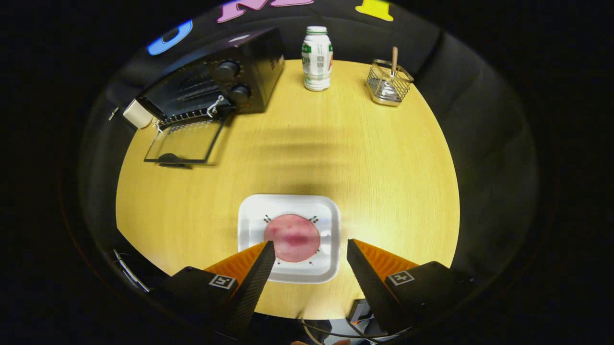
Prompt: Find the white plate and give the pixel. (Use "not visible" if it's out of view.)
Response: (249, 215)

Prompt: Next, the distance between the point at (297, 251) and the point at (319, 205). (Unit: centimetres) Round it.
Response: 9cm

Prompt: Where in the image do you see a round wooden table, and how far from the camera (in centimetres)? (Use "not visible" if it's out of view.)
Response: (383, 158), 26cm

Prompt: From the point at (219, 86), how far is the point at (227, 209)? (Unit: centimetres) Round it.
Response: 25cm

Prompt: Point to the toaster oven, then give the depth in centimetres. (Use "not visible" if it's out of view.)
Response: (225, 81), 18cm

